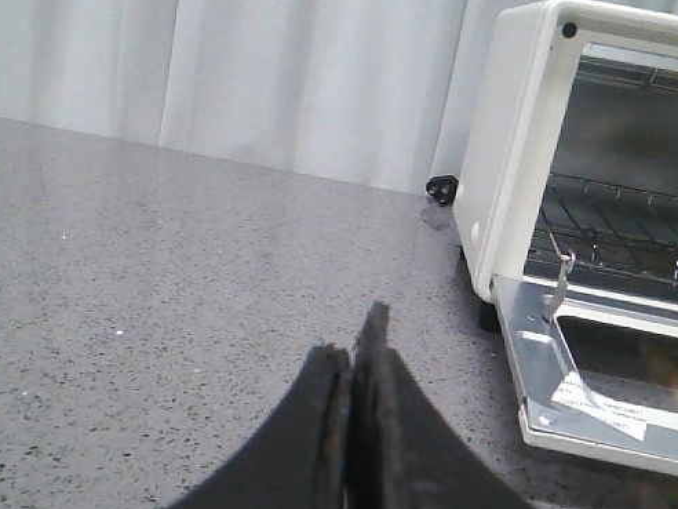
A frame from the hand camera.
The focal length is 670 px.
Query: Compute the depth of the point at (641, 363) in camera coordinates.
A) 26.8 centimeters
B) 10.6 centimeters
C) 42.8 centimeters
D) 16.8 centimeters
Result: C)
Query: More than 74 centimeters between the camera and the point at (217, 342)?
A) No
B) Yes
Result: A)
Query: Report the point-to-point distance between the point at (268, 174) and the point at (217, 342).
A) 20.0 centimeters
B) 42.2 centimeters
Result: B)
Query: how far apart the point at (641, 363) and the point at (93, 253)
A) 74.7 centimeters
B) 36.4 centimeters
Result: B)
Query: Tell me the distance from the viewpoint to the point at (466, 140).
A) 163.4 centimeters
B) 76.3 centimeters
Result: B)
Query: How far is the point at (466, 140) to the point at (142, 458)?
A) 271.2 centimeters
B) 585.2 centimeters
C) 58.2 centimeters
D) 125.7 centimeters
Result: C)
